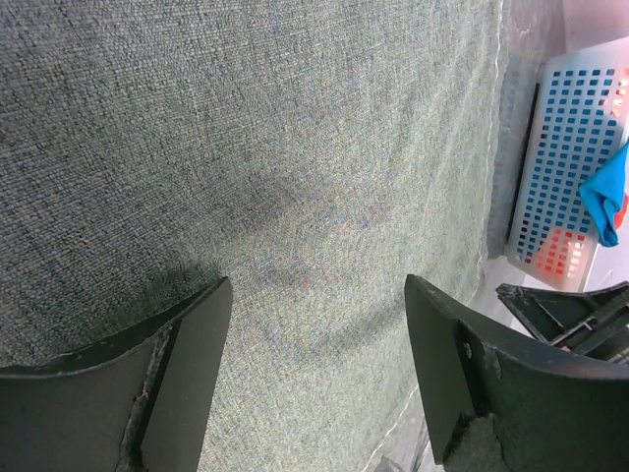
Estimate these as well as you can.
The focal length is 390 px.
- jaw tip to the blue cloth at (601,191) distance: 16.3 inches
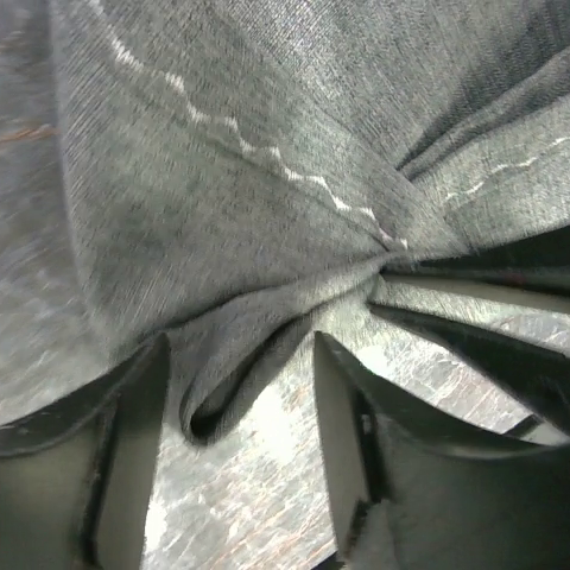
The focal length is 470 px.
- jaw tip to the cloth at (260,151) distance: 2.5 inches
